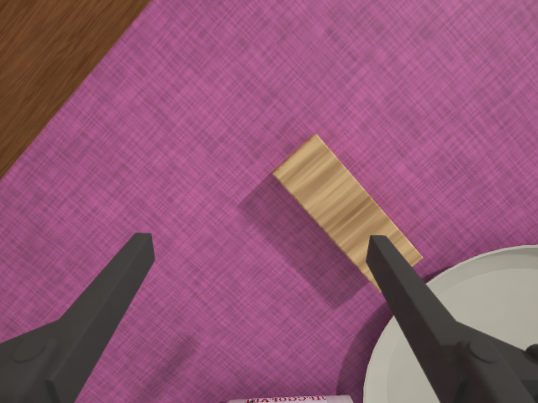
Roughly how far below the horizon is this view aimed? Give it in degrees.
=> 80
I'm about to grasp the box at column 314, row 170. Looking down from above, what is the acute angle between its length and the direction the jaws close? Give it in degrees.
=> 47
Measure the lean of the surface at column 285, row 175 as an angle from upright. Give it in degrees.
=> 90
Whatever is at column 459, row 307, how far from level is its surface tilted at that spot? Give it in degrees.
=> 0
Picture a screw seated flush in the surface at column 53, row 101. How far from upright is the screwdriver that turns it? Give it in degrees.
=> 90
